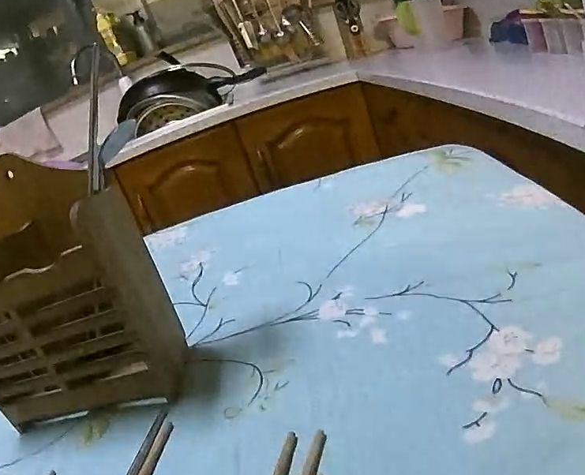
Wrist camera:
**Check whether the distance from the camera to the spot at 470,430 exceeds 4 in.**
yes

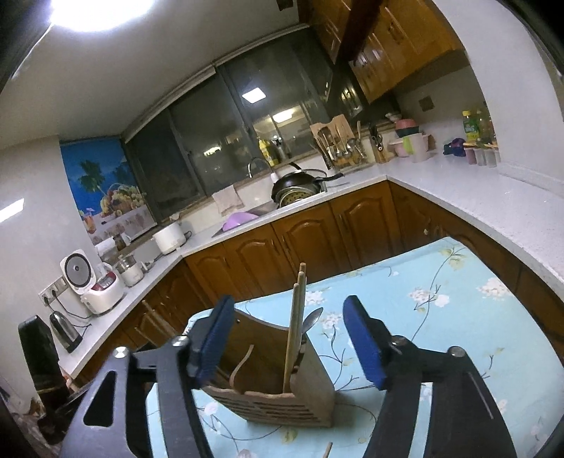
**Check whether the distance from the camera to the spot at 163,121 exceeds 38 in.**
yes

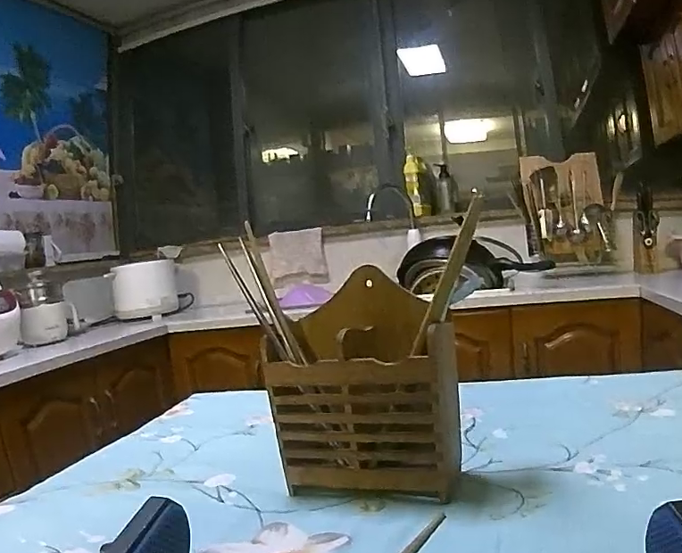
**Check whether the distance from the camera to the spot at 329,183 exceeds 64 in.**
yes

